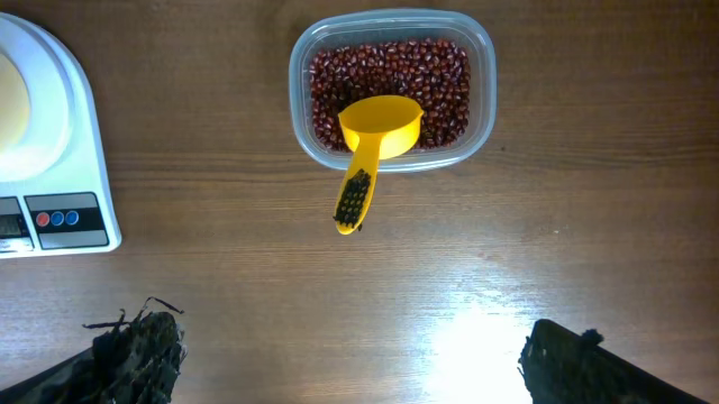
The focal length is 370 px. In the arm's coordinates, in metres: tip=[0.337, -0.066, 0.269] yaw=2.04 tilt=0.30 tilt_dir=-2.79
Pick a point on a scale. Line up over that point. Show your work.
Scale: pixel (58, 220)
Where the gripper would land: (350, 231)
Gap right in the picture ≈ -0.280 m
Gap up in the picture ≈ -0.017 m (as if seen from straight overhead; perspective puts the point's pixel above the landing spot)
Picture right, in the arm's axes = (cos(yaw), sin(yaw)) = (cos(2.04), sin(2.04)) = (-0.452, 0.892)
Picture up, in the arm's axes = (-sin(yaw), cos(yaw)) = (-0.892, -0.452)
Move = gap right × picture right + gap up × picture up = -0.280 × (-0.452, 0.892) + (-0.017) × (-0.892, -0.452) = (0.142, -0.242) m
Target = tip + move = (0.337, -0.066) + (0.142, -0.242) = (0.479, -0.308) m
Length of the move = √(0.142² + (-0.242)²) = 0.281 m
Lined up already (within 0.02 m)? 0.281 ≥ 0.02, so no
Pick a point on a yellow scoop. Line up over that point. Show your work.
Yellow scoop: pixel (380, 119)
Where the gripper would land: (350, 231)
Gap right in the picture ≈ 0.025 m
Gap up in the picture ≈ 0.073 m
Picture right, in the arm's axes = (cos(yaw), sin(yaw)) = (cos(2.04), sin(2.04)) = (-0.452, 0.892)
Picture up, in the arm's axes = (-sin(yaw), cos(yaw)) = (-0.892, -0.452)
Move = gap right × picture right + gap up × picture up = 0.025 × (-0.452, 0.892) + 0.073 × (-0.892, -0.452) = (-0.076, -0.011) m
Target = tip + move = (0.337, -0.066) + (-0.076, -0.011) = (0.261, -0.077) m
Length of the move = √((-0.076)² + (-0.011)²) = 0.077 m
Lined up already (within 0.02 m)? 0.077 ≥ 0.02, so no
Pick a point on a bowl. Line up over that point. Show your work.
Bowl: pixel (400, 24)
Where the gripper would land: (350, 231)
Gap right in the picture ≈ 0.040 m
Gap up in the picture ≈ 0.145 m
Picture right, in the arm's axes = (cos(yaw), sin(yaw)) = (cos(2.04), sin(2.04)) = (-0.452, 0.892)
Picture up, in the arm's axes = (-sin(yaw), cos(yaw)) = (-0.892, -0.452)
Move = gap right × picture right + gap up × picture up = 0.040 × (-0.452, 0.892) + 0.145 × (-0.892, -0.452) = (-0.147, -0.030) m
Target = tip + move = (0.337, -0.066) + (-0.147, -0.030) = (0.190, -0.096) m
Length of the move = √((-0.147)² + (-0.030)²) = 0.150 m
Lined up already (within 0.02 m)? 0.150 ≥ 0.02, so no
